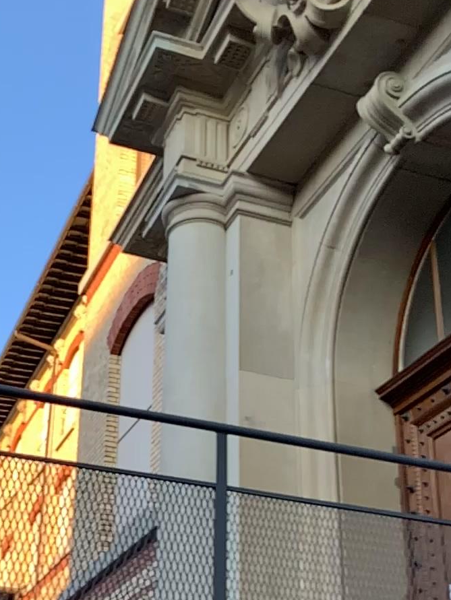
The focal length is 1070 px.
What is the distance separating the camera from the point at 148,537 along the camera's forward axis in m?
3.21

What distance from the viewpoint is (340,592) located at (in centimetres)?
337

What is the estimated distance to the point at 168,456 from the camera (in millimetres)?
3335

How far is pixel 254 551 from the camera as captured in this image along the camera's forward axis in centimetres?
330

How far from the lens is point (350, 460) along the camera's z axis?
3552 millimetres

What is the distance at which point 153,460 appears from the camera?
10.9ft
